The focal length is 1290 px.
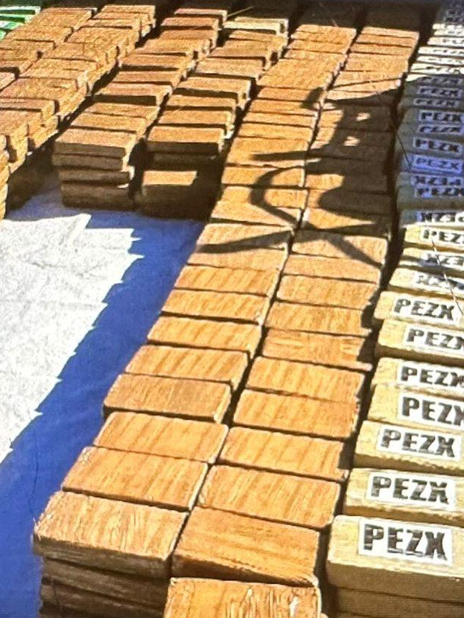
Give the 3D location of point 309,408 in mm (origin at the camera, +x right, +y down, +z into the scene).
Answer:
(396, 509, 6654)

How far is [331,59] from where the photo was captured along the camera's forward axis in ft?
39.4

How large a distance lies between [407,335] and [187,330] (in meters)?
1.27

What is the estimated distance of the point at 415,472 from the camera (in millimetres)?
6019

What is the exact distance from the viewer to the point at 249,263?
329 inches

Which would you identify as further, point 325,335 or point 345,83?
point 345,83

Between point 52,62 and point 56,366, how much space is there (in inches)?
175

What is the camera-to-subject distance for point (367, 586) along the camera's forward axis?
5.49 meters

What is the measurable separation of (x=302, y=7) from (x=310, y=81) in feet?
8.79

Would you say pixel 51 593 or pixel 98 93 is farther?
pixel 98 93

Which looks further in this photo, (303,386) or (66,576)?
(303,386)

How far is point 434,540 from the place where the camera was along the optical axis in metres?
5.59

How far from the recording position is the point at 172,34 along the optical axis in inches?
497

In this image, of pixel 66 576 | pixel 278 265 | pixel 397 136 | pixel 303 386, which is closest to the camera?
pixel 66 576

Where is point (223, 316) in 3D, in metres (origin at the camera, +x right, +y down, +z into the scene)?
(-0.05, 0.04, 7.60)

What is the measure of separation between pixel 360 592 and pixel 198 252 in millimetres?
3511

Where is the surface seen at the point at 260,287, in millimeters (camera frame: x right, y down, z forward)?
(174, -138, 8009)

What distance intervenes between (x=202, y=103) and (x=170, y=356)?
4241mm

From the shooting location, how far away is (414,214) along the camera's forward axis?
8743 mm

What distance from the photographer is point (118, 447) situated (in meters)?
6.32

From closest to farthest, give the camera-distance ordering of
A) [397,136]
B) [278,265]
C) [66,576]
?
[66,576], [278,265], [397,136]

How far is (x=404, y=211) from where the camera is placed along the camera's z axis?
29.0 feet

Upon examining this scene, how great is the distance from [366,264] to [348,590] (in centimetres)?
310
